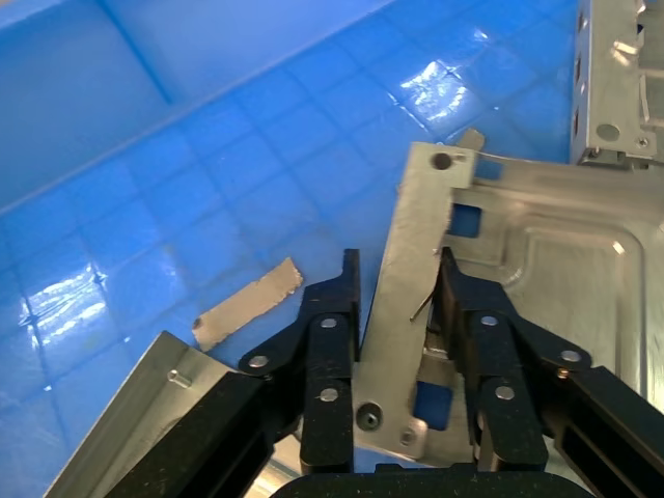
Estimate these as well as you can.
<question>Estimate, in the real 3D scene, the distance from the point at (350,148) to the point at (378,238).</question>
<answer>About 58 mm.</answer>
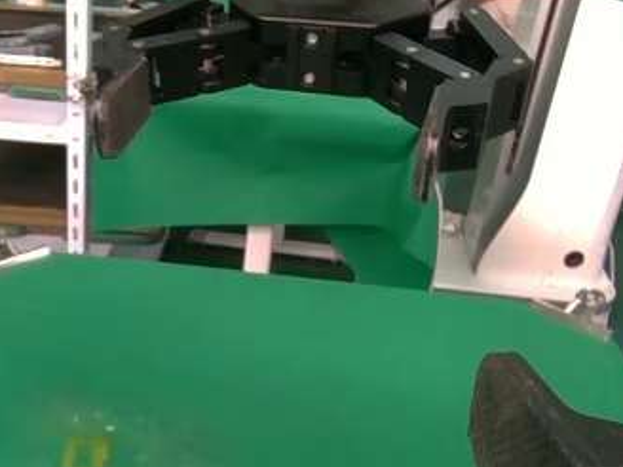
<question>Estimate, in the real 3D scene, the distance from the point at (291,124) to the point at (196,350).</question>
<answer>About 716 mm.</answer>
